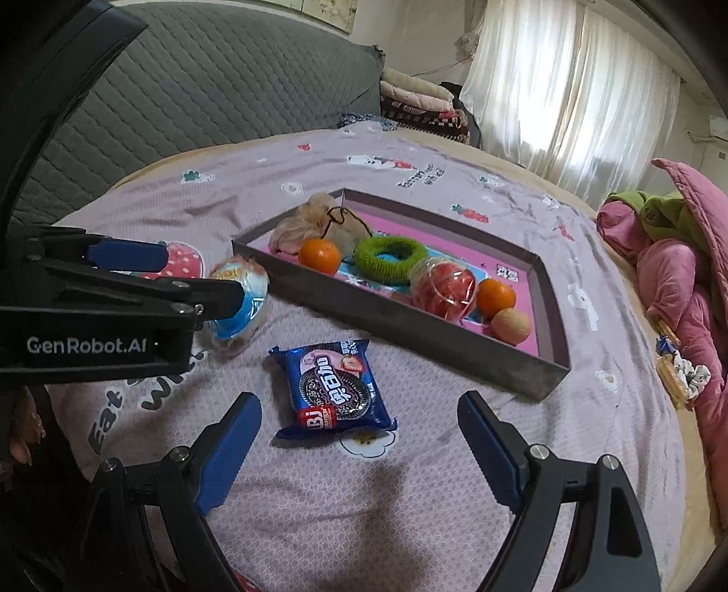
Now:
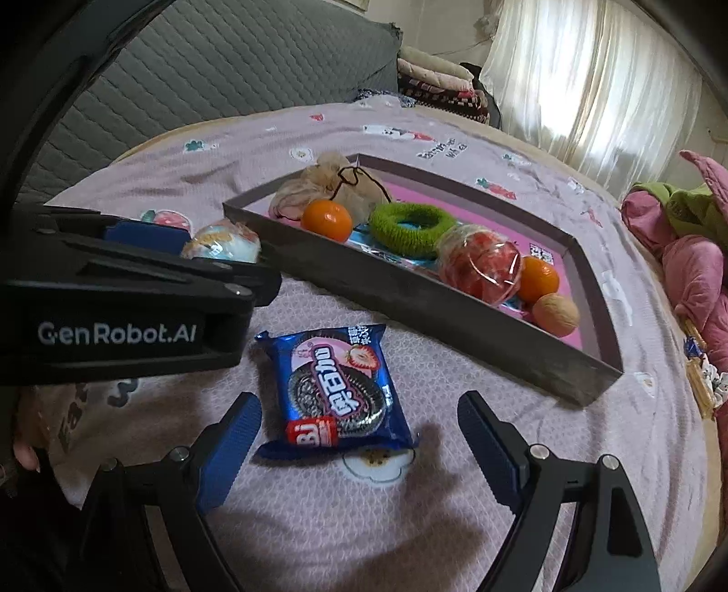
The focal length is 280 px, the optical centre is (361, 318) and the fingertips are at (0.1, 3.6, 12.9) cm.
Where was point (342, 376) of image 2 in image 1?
[337, 377]
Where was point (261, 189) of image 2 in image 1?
[262, 227]
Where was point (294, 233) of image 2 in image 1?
[293, 268]
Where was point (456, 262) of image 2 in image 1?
[422, 289]
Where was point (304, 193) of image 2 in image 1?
[299, 230]
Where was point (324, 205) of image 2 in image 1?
[317, 243]
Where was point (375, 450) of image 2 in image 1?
[365, 433]
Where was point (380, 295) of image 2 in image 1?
[363, 317]
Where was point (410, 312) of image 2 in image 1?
[388, 329]
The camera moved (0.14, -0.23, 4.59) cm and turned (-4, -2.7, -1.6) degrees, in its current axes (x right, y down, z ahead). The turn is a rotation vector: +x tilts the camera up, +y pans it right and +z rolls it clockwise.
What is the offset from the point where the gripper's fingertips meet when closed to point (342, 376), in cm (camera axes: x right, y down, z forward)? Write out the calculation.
In image 1: (337, 377)
Lens distortion: small
Corrected for the turn = (337, 377) rotated by (4, 2.7, 1.6) degrees = (349, 356)
Disparity in y = 356 − 376 = -20 px
Pixels from centre = 356 − 318 = 38 px
Depth = (focal length × move down − pixels from centre × move ahead) / disparity = (280 × (-0.23) − 38 × 4.59) / (-20) = (-64.4 − 174.42) / (-20) = -238.82 / (-20) = 11.9 cm
Right of the camera = (x − centre x) × depth / focal length = (342 − 361) × 11.9 / 280 = -0.8 cm
Down from the camera = (y − centre y) × depth / focal length = (376 − 318) × 11.9 / 280 = 2.5 cm
From the fingertips = (right, down, depth) − fingertips = (-0.8, 2.5, 11.9) − (0.1, 3.6, 12.9) = (-0.9, -1.1, -1.0) cm
Would closing now pinch that exact spot? maybe
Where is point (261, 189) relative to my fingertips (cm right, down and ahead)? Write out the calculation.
In image 1: (262, 227)
Lens distortion: too large to triangulate
Depth by eye ≈ 21.5 cm
Right of the camera ≈ -8.8 cm
Down from the camera ≈ -11.3 cm
From the fingertips = (right, down, depth) − fingertips = (-8.8, -11.3, 21.5) − (0.1, 3.6, 12.9) = (-8.9, -14.9, 8.6) cm
Would closing now pinch that exact spot? no
